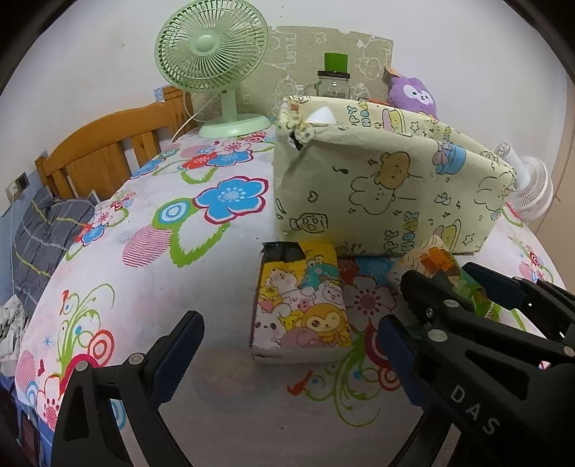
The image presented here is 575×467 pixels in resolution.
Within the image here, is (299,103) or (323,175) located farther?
(299,103)

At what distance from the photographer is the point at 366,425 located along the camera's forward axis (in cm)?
8.4

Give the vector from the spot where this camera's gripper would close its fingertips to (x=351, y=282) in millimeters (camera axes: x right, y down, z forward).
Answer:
(44, -13, 21)

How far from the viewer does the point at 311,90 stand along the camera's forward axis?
1.576ft

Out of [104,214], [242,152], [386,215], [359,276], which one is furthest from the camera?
[242,152]

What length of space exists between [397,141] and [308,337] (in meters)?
0.11

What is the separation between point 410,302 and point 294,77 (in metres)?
0.60

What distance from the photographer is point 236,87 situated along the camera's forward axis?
0.47 meters

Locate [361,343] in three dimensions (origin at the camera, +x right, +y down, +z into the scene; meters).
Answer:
(0.043, 0.056, 0.120)

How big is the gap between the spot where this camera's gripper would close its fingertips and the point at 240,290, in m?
0.04

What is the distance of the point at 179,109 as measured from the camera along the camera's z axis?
458 millimetres

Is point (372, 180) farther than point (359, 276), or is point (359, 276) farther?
point (359, 276)

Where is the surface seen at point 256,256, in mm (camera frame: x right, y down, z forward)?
(-26, 4, 170)

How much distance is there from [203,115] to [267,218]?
1.716 feet

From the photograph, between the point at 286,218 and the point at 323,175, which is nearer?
the point at 323,175

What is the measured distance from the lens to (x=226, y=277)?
0.511 feet

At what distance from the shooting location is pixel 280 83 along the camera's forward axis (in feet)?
1.53

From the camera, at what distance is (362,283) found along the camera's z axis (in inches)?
5.94

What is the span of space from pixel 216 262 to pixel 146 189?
198 mm

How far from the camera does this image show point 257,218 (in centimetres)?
20.3

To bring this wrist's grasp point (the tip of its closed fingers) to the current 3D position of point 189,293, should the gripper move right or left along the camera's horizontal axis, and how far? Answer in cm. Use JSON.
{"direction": "left", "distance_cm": 7.1}

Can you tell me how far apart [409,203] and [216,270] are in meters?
0.14

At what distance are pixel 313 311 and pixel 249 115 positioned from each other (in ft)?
1.73

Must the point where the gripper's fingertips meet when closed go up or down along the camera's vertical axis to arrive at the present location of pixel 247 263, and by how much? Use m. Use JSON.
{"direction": "up", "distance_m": 0.025}

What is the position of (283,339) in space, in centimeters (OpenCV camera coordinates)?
(-0.3, 4.2, 9.9)

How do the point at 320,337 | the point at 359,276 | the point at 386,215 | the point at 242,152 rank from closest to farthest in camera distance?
1. the point at 320,337
2. the point at 386,215
3. the point at 359,276
4. the point at 242,152

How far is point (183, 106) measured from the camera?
458 mm
